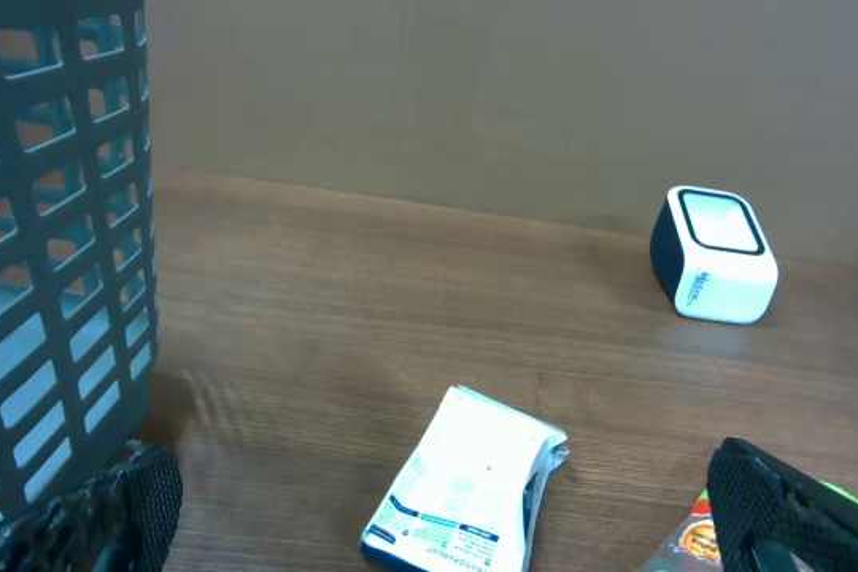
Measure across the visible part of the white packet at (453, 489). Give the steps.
Physical size ≈ 7.3 cm
Endpoints: (404, 467), (535, 526)
Size in pixels = sqrt((535 - 404)^2 + (526 - 467)^2) = 144 px
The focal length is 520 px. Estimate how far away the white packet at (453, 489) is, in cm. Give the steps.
Depth = focal length * physical size / size in pixels = 520 * 7.3 / 144 = 26.4 cm
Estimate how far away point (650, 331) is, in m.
0.456
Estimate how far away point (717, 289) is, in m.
0.463
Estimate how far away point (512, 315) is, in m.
0.448
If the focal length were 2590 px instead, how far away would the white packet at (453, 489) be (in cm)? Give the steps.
Depth = focal length * physical size / size in pixels = 2590 * 7.3 / 144 = 131.3 cm
